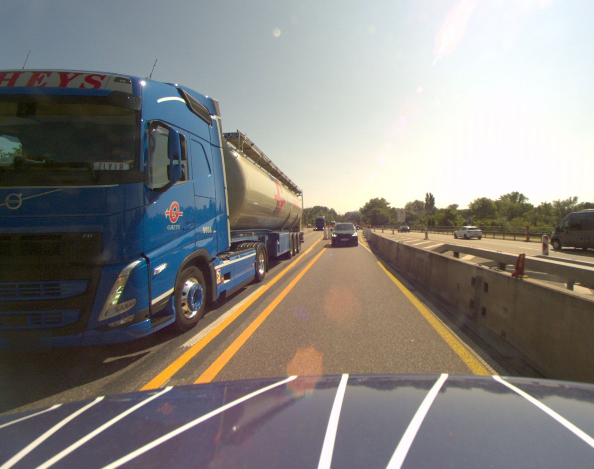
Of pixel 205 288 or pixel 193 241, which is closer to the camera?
pixel 193 241

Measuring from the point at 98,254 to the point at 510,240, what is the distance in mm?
33107

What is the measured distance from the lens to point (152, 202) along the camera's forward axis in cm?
391

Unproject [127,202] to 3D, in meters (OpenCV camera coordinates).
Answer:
(-1.82, -0.35, 3.62)

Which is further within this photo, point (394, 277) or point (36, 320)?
point (394, 277)

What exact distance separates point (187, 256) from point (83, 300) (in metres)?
1.30

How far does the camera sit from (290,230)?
16.5m

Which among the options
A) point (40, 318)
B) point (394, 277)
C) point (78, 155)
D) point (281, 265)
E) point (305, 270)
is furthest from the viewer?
point (281, 265)

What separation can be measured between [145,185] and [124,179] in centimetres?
24

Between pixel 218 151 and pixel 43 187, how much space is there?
2698mm

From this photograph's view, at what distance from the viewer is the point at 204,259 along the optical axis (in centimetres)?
514

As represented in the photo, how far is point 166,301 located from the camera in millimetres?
4122

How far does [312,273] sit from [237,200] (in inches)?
166

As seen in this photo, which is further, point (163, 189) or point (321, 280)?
point (321, 280)

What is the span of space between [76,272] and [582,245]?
71.1 ft

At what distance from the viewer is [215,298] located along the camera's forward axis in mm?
5496

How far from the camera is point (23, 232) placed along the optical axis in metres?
3.69

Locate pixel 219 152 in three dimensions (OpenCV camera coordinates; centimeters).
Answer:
(-140, -154, 584)

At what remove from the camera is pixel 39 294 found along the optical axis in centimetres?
369

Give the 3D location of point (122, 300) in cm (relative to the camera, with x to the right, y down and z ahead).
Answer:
(-186, 72, 362)

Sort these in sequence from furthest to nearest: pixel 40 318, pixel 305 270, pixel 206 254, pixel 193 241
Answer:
pixel 305 270 → pixel 206 254 → pixel 193 241 → pixel 40 318

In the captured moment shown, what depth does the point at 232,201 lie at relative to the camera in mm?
7116

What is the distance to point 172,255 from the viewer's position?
4.31 metres
